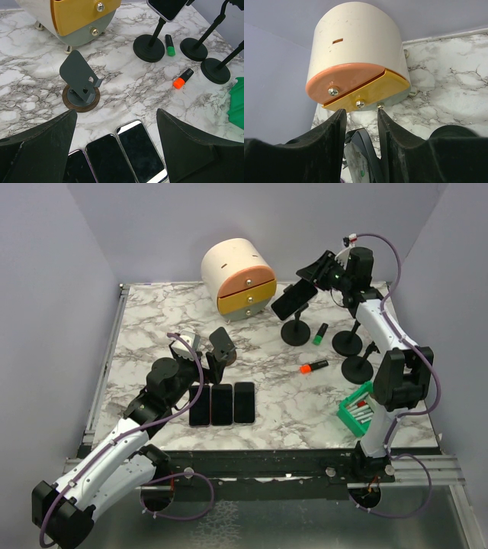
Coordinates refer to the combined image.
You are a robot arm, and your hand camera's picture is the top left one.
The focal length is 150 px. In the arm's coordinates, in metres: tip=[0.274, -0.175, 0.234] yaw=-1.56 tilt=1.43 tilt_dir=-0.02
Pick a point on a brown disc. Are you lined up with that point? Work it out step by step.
Brown disc: at (80, 108)
Going straight down, the gripper lands at: (98, 151)
Offset right in the image ≈ -0.050 m
Offset up in the image ≈ 0.099 m
Image right, in the arm's axes = (cos(yaw), sin(yaw)) = (cos(-1.56), sin(-1.56)) = (0.011, -1.000)
Image up, in the arm's axes = (-sin(yaw), cos(yaw)) = (1.000, 0.011)
Move = offset right × image right + offset up × image up = -0.050 × (0.011, -1.000) + 0.099 × (1.000, 0.011) = (0.098, 0.051) m
New position = tip + move = (0.274, -0.175) + (0.098, 0.051) = (0.372, -0.124) m
Length of the move = √(0.098² + 0.051²) = 0.110 m
Lined up (within 0.02 m)? 0.110 ≥ 0.02, so no
